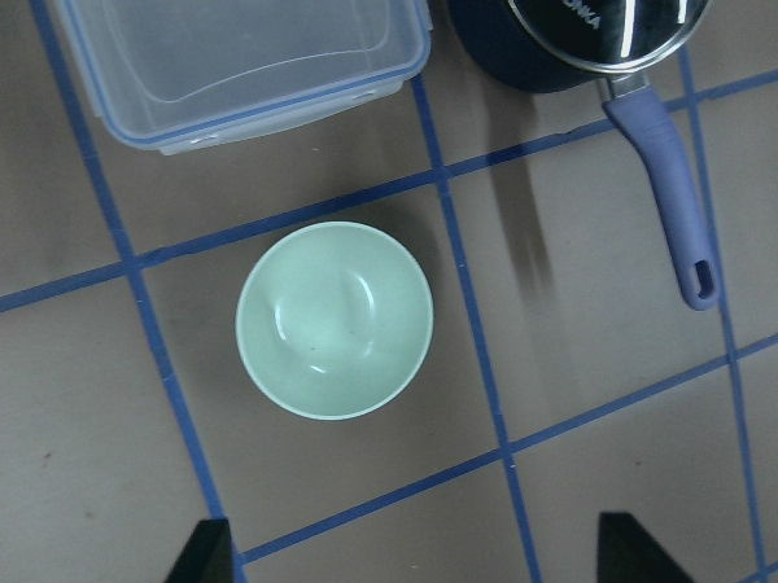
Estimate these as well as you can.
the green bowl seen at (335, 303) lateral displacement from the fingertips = 1.4 inches to the left.
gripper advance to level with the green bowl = 11.7 inches.
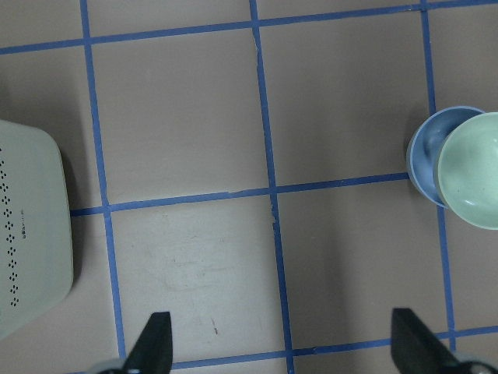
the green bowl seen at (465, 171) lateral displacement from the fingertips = 11.1 inches to the right.
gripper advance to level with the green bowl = 13.7 inches.
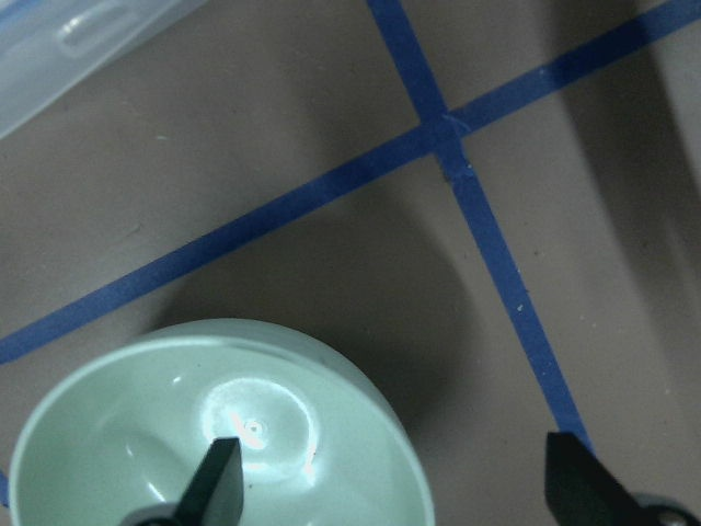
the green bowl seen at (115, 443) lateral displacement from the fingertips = 4.1 inches to the left.
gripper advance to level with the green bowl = 1.3 inches.
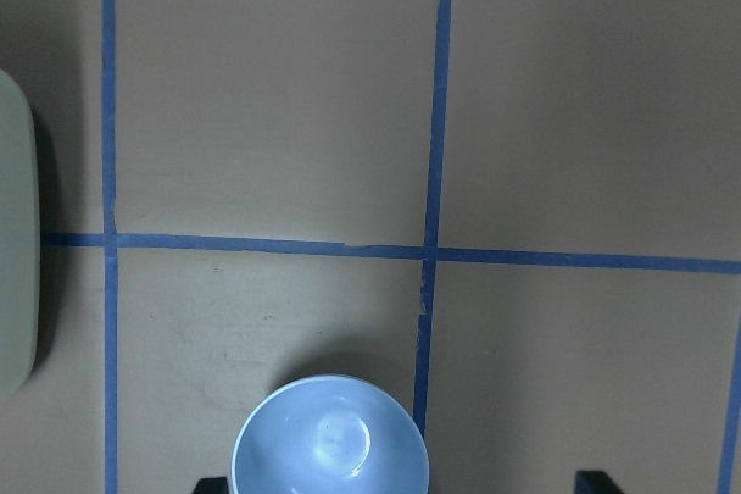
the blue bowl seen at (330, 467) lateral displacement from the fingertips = 1.3 inches to the left.
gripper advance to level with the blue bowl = 10.7 inches.
